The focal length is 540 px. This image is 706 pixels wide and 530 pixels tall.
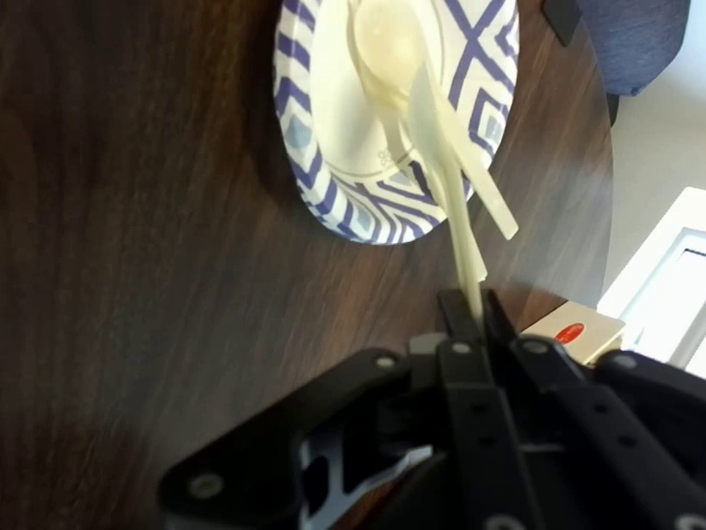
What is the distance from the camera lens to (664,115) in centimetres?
156.9

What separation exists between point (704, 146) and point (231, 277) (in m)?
1.642

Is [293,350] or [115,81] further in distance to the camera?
[293,350]

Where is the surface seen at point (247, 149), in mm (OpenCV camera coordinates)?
(-45, -49, 229)

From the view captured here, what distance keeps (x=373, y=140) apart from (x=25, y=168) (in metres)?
0.151

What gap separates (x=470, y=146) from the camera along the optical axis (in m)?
0.274

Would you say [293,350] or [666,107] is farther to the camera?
[666,107]

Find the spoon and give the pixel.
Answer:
[442, 165]

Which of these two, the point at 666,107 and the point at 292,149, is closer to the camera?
the point at 292,149

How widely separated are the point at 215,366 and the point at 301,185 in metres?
0.102

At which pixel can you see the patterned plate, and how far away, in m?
[298, 96], 0.191 m

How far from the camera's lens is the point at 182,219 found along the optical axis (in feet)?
0.723

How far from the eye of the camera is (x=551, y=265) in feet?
1.598

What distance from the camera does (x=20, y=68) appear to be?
167 mm

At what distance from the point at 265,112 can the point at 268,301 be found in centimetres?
9.0

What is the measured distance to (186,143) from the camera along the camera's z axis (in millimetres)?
210

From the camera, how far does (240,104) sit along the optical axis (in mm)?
220

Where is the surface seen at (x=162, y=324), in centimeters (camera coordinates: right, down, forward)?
(-8.1, 2.5, 23.1)

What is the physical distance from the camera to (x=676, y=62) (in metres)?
1.464
